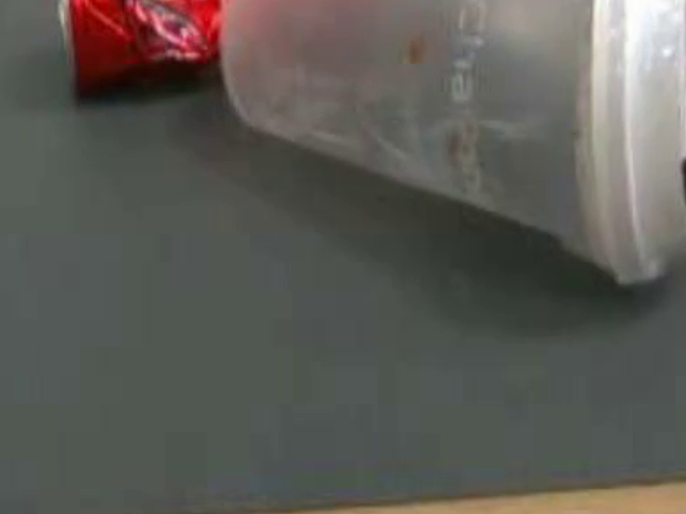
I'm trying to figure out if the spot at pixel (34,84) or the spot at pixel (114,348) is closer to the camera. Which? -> The spot at pixel (114,348).
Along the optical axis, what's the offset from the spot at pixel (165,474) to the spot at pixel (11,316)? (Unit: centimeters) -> 4.0 centimeters.
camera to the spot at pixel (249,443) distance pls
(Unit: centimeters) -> 19.9 centimeters.
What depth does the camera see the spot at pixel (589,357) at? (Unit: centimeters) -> 22.2 centimeters.
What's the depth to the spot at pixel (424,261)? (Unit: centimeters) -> 25.1 centimeters.
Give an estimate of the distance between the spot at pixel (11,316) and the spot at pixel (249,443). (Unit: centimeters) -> 8.0 centimeters.
